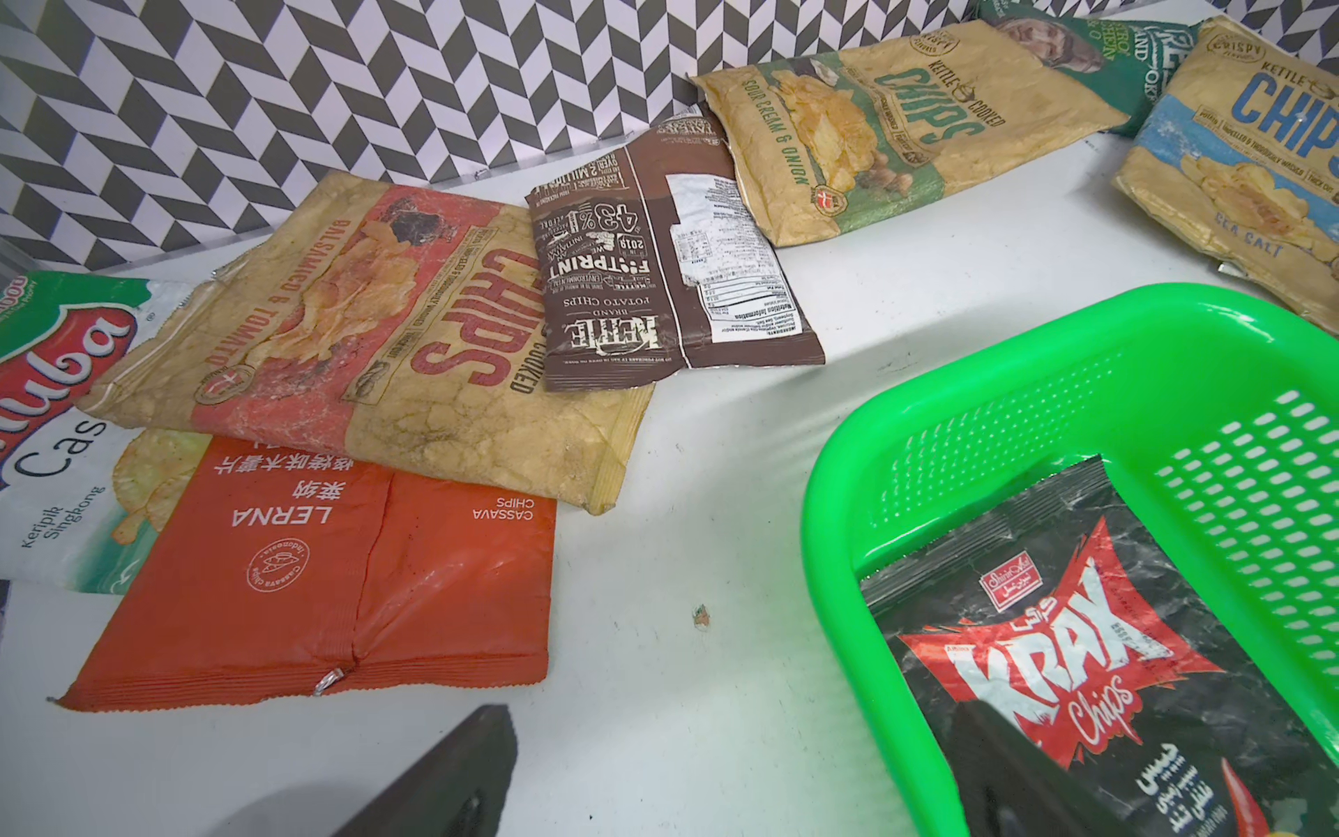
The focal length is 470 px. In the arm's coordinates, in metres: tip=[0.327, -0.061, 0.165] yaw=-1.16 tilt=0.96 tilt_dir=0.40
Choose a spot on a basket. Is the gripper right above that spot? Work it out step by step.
Basket: pixel (1183, 379)
Where the gripper would land: (704, 711)
Error right in the image ≈ 0.237 m
Error up in the image ≈ 0.134 m
Image right, in the arm's axes = (cos(yaw), sin(yaw)) = (cos(-1.16), sin(-1.16)) = (0.399, -0.917)
Image up, in the arm's axes = (-sin(yaw), cos(yaw)) = (0.917, 0.399)
Move = error right * image right + error up * image up = 0.237 * (0.399, -0.917) + 0.134 * (0.917, 0.399) = (0.217, -0.164) m
Goal = tip + move = (0.327, -0.061) + (0.217, -0.164) = (0.544, -0.225) m
Length of the move = sqrt(0.217^2 + (-0.164)^2) = 0.272 m
Lined up (within 0.02 m)? 0.272 >= 0.02, so no
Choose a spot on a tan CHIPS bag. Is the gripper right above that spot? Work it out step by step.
Tan CHIPS bag: pixel (360, 344)
Where the gripper would land: (704, 711)
Error right in the image ≈ -0.193 m
Error up in the image ≈ 0.170 m
Image right, in the arm's axes = (cos(yaw), sin(yaw)) = (cos(-1.16), sin(-1.16)) = (0.399, -0.917)
Image up, in the arm's axes = (-sin(yaw), cos(yaw)) = (0.917, 0.399)
Move = error right * image right + error up * image up = -0.193 * (0.399, -0.917) + 0.170 * (0.917, 0.399) = (0.079, 0.245) m
Goal = tip + move = (0.327, -0.061) + (0.079, 0.245) = (0.406, 0.184) m
Length of the move = sqrt(0.079^2 + 0.245^2) = 0.257 m
Lined up (within 0.02 m)? 0.257 >= 0.02, so no
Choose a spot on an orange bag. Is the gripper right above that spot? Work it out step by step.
Orange bag: pixel (328, 573)
Where the gripper would land: (704, 711)
Error right in the image ≈ -0.179 m
Error up in the image ≈ 0.054 m
Image right, in the arm's axes = (cos(yaw), sin(yaw)) = (cos(-1.16), sin(-1.16)) = (0.399, -0.917)
Image up, in the arm's axes = (-sin(yaw), cos(yaw)) = (0.917, 0.399)
Move = error right * image right + error up * image up = -0.179 * (0.399, -0.917) + 0.054 * (0.917, 0.399) = (-0.022, 0.186) m
Goal = tip + move = (0.327, -0.061) + (-0.022, 0.186) = (0.305, 0.125) m
Length of the move = sqrt((-0.022)^2 + 0.186^2) = 0.187 m
Lined up (within 0.02 m)? 0.187 >= 0.02, so no
